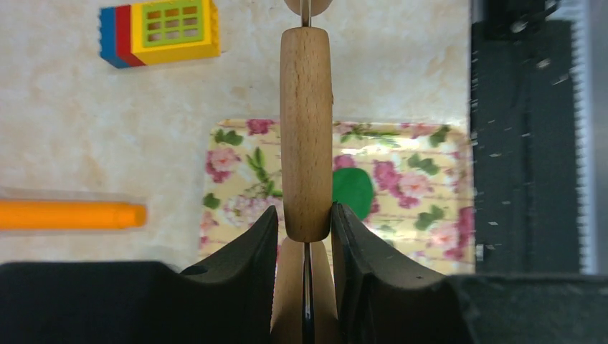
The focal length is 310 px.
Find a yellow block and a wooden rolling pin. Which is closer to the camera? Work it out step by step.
Yellow block: at (201, 49), depth ≈ 36.9 cm
Wooden rolling pin: at (307, 97), depth ≈ 12.9 cm
Compare the depths: 12.9 < 36.9
Answer: wooden rolling pin
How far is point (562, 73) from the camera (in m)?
0.35
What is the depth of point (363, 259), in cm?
8.6
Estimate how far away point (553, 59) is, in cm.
35.8
